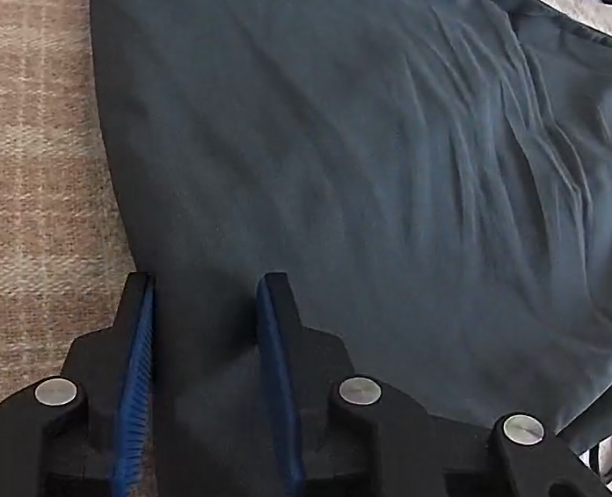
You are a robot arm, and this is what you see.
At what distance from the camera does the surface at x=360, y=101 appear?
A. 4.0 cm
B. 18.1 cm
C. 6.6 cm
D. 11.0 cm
B.
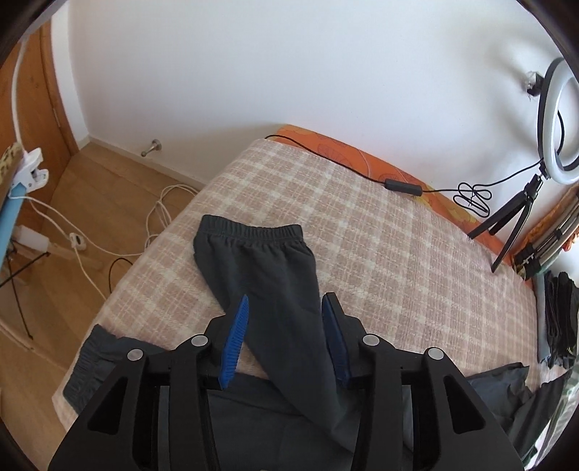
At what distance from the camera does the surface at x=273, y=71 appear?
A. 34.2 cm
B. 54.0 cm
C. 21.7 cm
A.
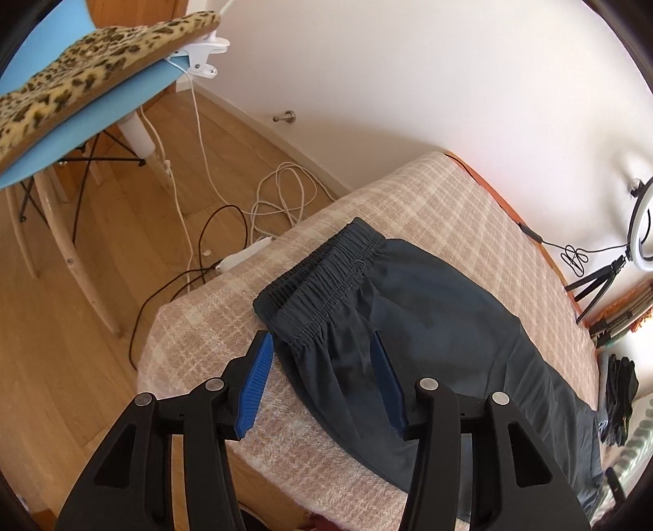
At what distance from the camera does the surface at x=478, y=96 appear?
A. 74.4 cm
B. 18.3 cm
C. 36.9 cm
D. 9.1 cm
C.
